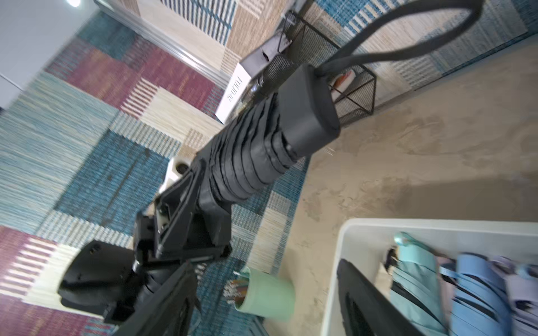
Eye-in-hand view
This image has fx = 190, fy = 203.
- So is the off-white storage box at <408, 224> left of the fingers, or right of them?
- Right.
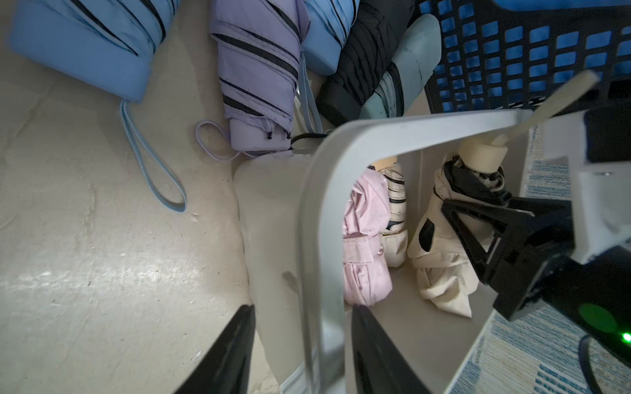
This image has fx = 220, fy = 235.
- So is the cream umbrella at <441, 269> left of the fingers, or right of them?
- Right.
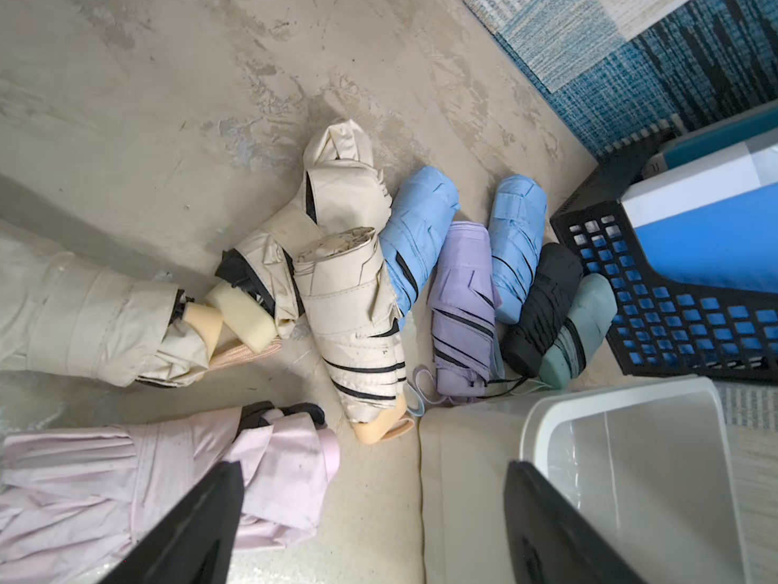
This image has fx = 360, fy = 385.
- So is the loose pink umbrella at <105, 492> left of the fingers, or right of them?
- Left.
